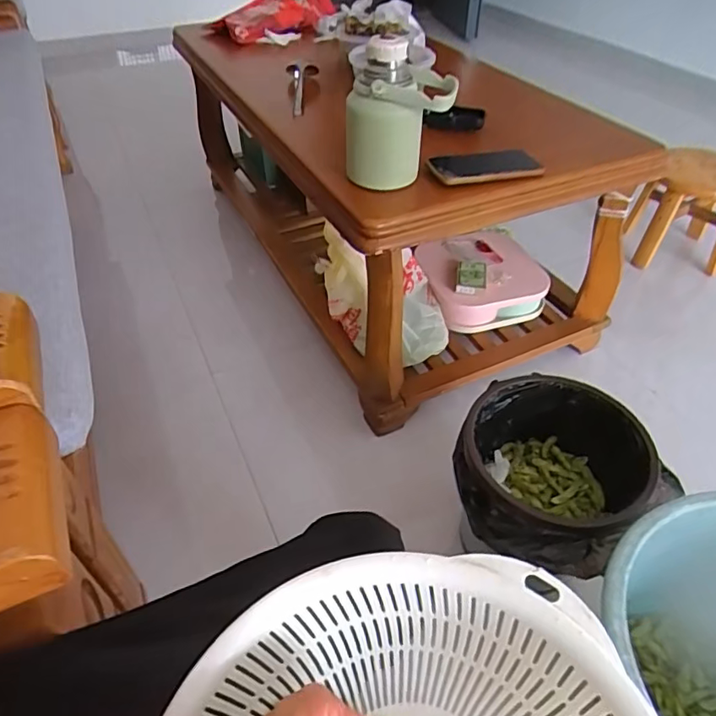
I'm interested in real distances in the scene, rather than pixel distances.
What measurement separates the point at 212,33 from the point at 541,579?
1539 mm

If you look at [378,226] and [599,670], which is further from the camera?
[378,226]

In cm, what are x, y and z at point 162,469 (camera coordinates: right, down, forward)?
(-33.4, 19.1, 91.6)

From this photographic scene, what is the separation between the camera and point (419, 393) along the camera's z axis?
3.205 feet

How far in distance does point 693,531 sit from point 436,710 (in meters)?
0.399

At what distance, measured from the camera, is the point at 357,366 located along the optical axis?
3.326ft

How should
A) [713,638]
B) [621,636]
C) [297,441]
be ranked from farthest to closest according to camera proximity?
[297,441] → [713,638] → [621,636]

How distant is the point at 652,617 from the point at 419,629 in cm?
48.6

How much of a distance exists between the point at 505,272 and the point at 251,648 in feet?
2.999

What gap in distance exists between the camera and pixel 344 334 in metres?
1.061

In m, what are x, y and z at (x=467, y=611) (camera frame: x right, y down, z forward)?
(0.067, 0.156, 0.330)

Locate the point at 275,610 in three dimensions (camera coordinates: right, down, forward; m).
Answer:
(-0.049, 0.152, 0.322)

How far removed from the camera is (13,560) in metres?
0.259

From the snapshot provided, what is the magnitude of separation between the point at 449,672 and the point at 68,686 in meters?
0.226

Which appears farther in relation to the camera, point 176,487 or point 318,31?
point 318,31

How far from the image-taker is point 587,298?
3.412 feet

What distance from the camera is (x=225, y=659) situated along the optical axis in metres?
0.309

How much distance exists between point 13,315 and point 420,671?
373 millimetres

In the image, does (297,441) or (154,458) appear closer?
(154,458)

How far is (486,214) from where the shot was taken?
74.4cm

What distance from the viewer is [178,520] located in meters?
0.898

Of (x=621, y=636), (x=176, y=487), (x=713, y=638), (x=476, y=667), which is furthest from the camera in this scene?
(x=176, y=487)

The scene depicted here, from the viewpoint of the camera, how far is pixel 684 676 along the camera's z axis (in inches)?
25.21
